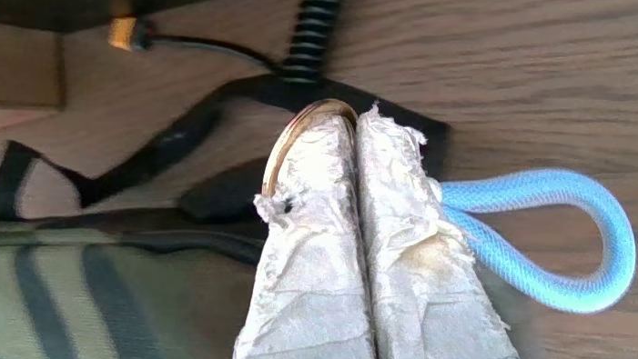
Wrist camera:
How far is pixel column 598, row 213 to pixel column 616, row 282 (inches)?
It's about 1.2 in.
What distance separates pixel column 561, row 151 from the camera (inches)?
About 10.9 in.
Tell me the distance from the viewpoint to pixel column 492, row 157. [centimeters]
The camera is 29.5 cm from pixel column 492, row 157.
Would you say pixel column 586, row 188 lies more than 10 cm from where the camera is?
yes
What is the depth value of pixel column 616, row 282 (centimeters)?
Around 26.4 cm.
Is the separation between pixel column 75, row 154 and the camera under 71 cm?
yes
